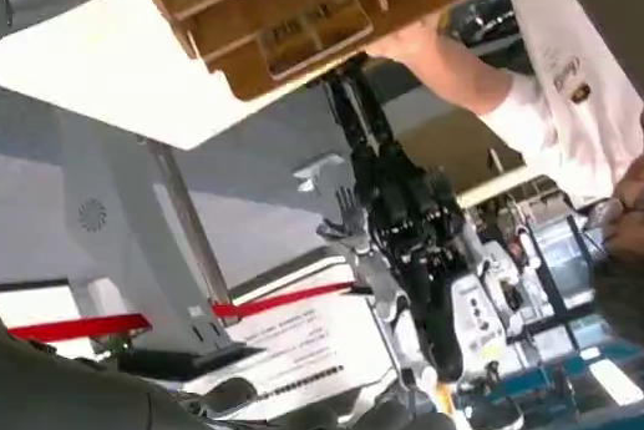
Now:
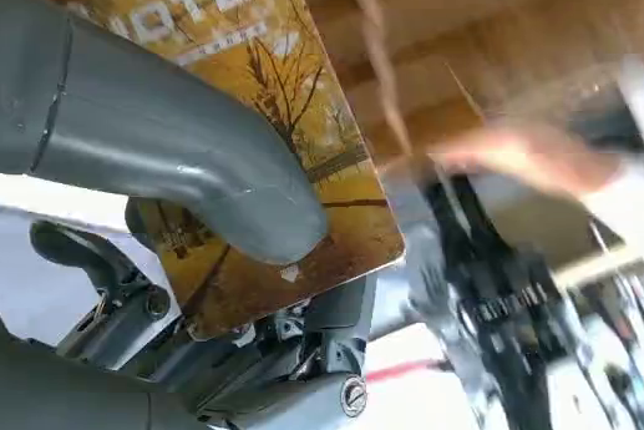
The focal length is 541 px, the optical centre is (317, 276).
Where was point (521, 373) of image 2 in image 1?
[427, 284]
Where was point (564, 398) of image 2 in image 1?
[465, 307]
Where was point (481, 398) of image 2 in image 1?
[393, 307]
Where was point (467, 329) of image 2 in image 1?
[379, 246]
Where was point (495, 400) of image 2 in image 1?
[404, 309]
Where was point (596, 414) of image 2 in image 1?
[492, 322]
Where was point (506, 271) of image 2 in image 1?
[413, 190]
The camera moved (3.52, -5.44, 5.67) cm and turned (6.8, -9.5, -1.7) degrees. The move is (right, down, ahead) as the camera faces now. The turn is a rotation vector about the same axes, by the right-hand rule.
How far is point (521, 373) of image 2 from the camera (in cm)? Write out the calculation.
Match in image 1: (427, 284)
Lens distortion: small
Without the rotation = (427, 284) rotated by (-6.8, 9.5, 1.7) degrees = (525, 356)
Disparity in y = 356 − 373 = -17 px
Pixels from centre = 356 − 276 = 80 px
Depth = (focal length × move down − pixels from centre × move ahead) ÷ disparity = (541 × (-5.44) − 80 × 5.67) ÷ (-17) = (-2943.04 − 453.6) ÷ (-17) = -3396.64 ÷ (-17) = 199.8 cm
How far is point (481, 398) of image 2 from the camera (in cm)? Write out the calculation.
Match in image 1: (393, 307)
Lens distortion: small
Without the rotation = (393, 307) rotated by (-6.8, 9.5, 1.7) degrees = (487, 379)
Disparity in y = 379 − 398 = -19 px
Pixels from centre = 379 − 276 = 103 px
Depth = (focal length × move down − pixels from centre × move ahead) ÷ disparity = (541 × (-5.44) − 103 × 5.67) ÷ (-19) = (-2943.04 − 584.01) ÷ (-19) = -3527.05 ÷ (-19) = 185.6 cm
